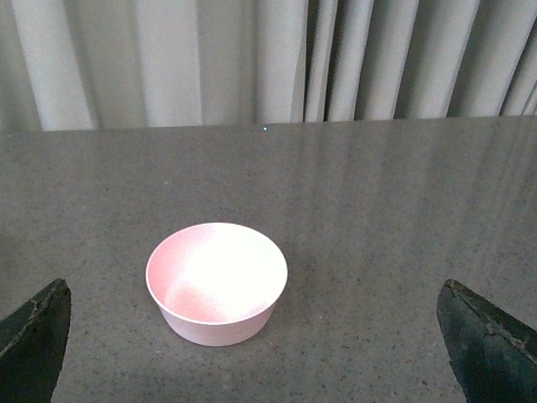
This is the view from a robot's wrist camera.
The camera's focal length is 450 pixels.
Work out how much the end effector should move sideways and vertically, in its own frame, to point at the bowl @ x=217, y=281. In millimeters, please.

9 mm to the left, 225 mm down

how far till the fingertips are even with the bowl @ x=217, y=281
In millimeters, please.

260 mm

